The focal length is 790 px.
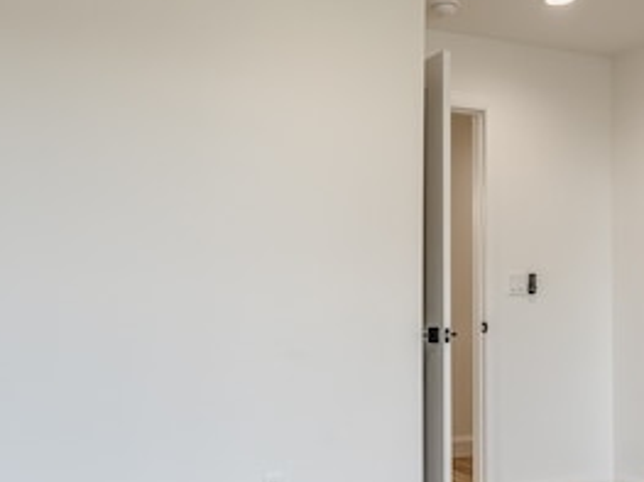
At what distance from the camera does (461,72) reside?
4351mm

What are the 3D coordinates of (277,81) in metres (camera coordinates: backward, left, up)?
(-2.99, 0.16, 0.58)

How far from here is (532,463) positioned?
4337mm

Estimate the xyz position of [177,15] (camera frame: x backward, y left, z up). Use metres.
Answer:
(-2.85, 0.50, 0.78)

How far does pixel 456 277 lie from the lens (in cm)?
560

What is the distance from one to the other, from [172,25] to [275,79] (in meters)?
0.41

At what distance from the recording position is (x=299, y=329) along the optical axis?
2964 millimetres

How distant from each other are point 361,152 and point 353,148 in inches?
1.4

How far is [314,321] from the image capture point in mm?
2993

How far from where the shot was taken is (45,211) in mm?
2615

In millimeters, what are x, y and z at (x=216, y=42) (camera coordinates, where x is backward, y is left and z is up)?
(-2903, 375, 702)

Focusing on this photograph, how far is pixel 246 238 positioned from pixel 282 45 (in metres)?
0.74

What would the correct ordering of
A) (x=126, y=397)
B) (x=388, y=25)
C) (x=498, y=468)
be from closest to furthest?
(x=126, y=397) → (x=388, y=25) → (x=498, y=468)

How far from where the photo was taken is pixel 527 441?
4343 millimetres

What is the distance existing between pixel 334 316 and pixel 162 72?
3.57 feet

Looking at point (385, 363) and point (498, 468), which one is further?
point (498, 468)

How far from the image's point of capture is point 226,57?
9.56ft

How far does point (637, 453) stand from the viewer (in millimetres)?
4409

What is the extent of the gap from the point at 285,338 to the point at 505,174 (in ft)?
6.56

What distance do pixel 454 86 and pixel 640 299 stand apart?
161cm

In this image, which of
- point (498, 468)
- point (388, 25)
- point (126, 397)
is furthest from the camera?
point (498, 468)

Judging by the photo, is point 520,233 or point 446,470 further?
point 520,233

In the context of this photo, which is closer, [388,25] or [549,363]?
[388,25]
